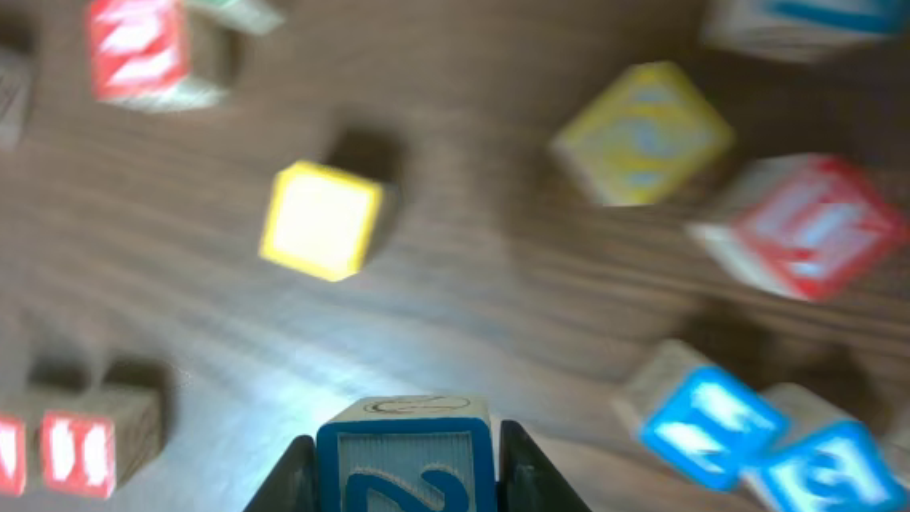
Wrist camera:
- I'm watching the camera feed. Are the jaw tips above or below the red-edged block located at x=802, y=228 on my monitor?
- Below
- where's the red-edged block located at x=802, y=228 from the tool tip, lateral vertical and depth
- Right 11.3 centimetres, then up 2.6 centimetres, then forward 6.5 centimetres
